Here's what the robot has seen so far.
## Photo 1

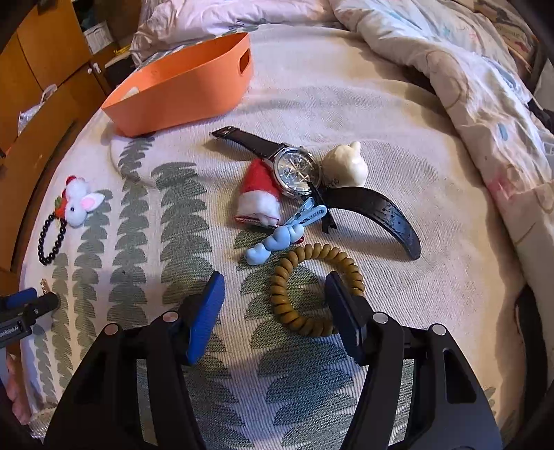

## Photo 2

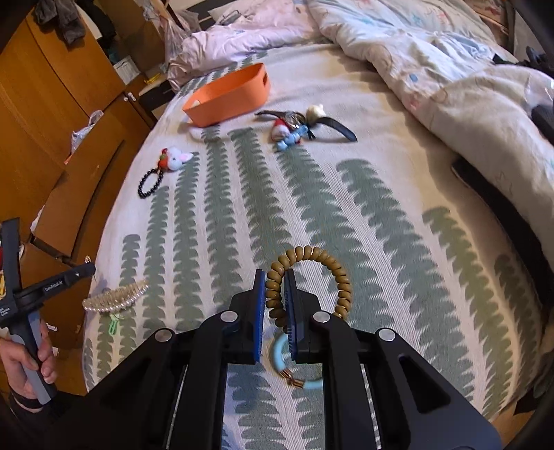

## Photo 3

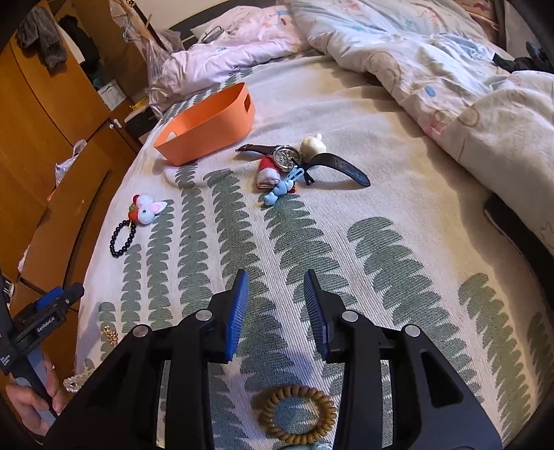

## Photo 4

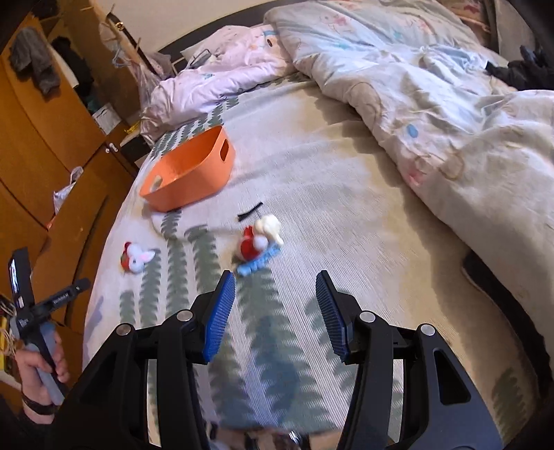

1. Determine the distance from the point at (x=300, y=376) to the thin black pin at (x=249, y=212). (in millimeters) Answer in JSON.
{"value_mm": 202}
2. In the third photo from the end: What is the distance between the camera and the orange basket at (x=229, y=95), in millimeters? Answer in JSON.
{"value_mm": 361}
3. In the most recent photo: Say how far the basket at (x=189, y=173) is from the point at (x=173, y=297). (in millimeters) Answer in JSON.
{"value_mm": 188}
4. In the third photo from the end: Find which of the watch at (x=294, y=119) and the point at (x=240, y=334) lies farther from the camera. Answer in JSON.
{"value": "watch at (x=294, y=119)"}
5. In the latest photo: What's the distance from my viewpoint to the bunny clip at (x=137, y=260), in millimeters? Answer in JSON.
{"value_mm": 316}
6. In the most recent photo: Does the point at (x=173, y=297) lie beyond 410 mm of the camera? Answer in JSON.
{"value": false}
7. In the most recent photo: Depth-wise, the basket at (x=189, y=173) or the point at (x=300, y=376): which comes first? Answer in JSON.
{"value": "point at (x=300, y=376)"}
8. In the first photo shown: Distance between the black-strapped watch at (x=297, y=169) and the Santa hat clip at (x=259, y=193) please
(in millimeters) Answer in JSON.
{"value_mm": 34}
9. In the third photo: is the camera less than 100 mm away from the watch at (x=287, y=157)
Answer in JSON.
{"value": false}
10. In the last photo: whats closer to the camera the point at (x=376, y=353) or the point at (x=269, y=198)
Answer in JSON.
{"value": "point at (x=376, y=353)"}
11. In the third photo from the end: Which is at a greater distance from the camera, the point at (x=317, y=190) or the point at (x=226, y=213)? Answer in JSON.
{"value": "point at (x=226, y=213)"}
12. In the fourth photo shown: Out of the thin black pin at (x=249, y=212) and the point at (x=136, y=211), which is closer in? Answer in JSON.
{"value": "thin black pin at (x=249, y=212)"}
